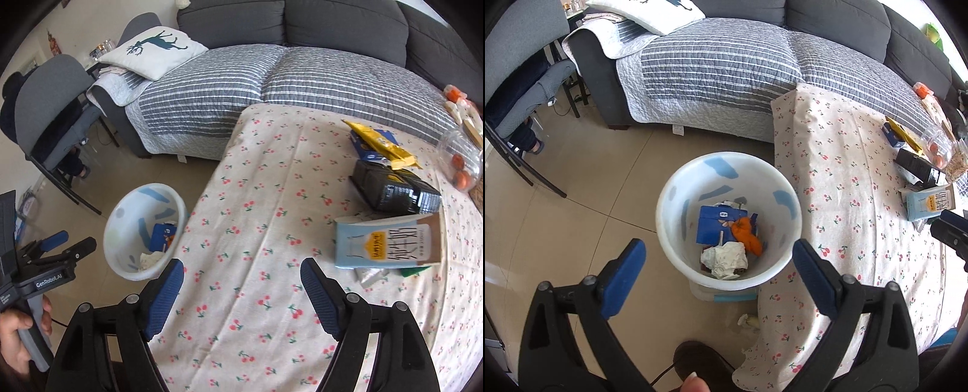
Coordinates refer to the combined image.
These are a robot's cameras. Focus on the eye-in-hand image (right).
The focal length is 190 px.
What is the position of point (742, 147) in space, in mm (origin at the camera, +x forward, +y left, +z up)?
(675, -87, 157)

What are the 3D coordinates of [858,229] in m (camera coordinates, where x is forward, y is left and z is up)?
(0.196, -0.190, -0.053)

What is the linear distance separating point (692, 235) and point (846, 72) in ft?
1.900

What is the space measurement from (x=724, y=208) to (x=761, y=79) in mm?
329

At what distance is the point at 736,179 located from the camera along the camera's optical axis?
312 millimetres

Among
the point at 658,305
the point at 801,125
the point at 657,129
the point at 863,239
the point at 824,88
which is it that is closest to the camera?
the point at 863,239

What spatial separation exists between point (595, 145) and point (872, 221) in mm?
989

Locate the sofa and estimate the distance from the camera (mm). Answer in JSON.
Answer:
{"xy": [715, 66], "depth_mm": 398}

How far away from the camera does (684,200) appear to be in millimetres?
296

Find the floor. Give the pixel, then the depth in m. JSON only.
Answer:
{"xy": [575, 217], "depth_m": 0.542}

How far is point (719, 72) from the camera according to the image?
410mm

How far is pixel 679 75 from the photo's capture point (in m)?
0.436

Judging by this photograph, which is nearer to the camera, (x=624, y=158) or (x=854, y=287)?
(x=854, y=287)

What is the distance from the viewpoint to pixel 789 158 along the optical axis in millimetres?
369

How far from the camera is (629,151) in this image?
2.245ft

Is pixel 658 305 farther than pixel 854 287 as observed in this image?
Yes

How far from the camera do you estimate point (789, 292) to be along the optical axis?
22.3cm

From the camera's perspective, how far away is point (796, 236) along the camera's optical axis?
21.0cm

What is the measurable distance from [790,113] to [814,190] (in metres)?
0.225
